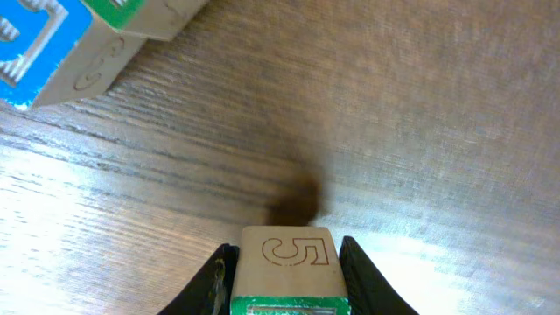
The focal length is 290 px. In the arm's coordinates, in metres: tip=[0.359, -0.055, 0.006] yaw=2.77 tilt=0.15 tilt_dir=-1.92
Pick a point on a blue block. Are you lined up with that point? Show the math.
Blue block: at (20, 90)
Where the gripper would land: (278, 233)
Gap right in the picture ≈ -0.057 m
Gap up in the picture ≈ 0.056 m
Picture right, in the arm's axes = (cos(yaw), sin(yaw)) = (cos(2.77), sin(2.77)) = (-0.932, 0.363)
Picture up, in the arm's axes = (-sin(yaw), cos(yaw)) = (-0.363, -0.932)
Move = gap right × picture right + gap up × picture up = -0.057 × (-0.932, 0.363) + 0.056 × (-0.363, -0.932) = (0.033, -0.073) m
Target = tip + move = (0.359, -0.055) + (0.033, -0.073) = (0.392, -0.128) m
Length of the move = √(0.033² + (-0.073)²) = 0.080 m
Lined up (within 0.02 m)? 0.080 ≥ 0.02, so no
